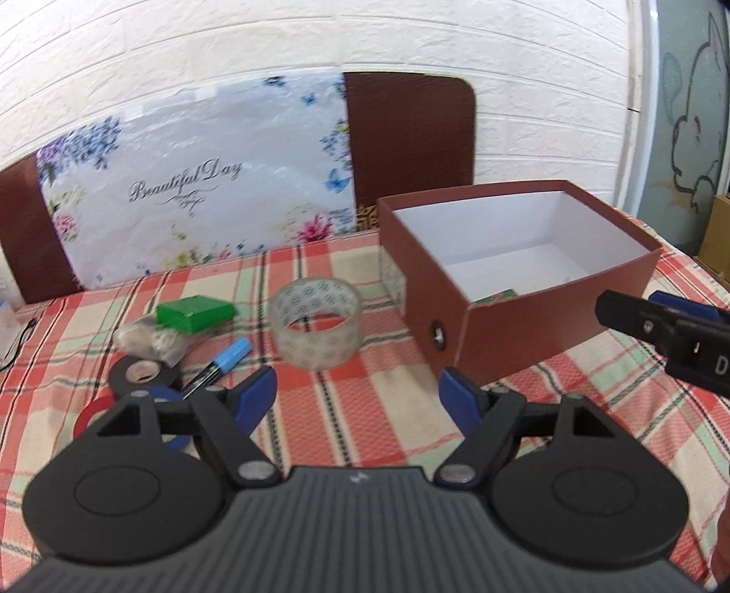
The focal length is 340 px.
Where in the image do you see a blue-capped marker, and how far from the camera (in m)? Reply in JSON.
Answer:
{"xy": [224, 364], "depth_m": 0.293}

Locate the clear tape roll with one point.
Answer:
[320, 326]

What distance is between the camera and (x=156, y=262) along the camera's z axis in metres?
0.47

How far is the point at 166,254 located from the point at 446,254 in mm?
405

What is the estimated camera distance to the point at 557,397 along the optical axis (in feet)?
0.84

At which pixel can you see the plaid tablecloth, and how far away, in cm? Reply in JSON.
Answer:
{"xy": [365, 410], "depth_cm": 26.5}

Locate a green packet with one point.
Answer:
[497,297]

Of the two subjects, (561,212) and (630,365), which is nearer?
(630,365)

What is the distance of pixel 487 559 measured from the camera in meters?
0.04

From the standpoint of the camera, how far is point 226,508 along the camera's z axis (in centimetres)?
4.9

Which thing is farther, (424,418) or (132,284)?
(132,284)

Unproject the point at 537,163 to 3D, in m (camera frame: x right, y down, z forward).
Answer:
(0.356, -0.255, 0.563)

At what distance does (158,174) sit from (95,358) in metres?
0.26

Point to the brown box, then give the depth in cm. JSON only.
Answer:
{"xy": [524, 328], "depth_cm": 23.9}

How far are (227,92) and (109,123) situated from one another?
0.581 ft

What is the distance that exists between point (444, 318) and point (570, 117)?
589 millimetres

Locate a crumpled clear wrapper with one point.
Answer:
[146,340]

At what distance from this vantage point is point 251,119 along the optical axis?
39.5cm

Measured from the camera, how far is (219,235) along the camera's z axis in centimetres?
46.9

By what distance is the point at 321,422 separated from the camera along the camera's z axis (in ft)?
0.84

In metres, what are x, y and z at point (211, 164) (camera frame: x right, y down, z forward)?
(-0.197, -0.176, 0.411)

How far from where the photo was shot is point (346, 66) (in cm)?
40.2
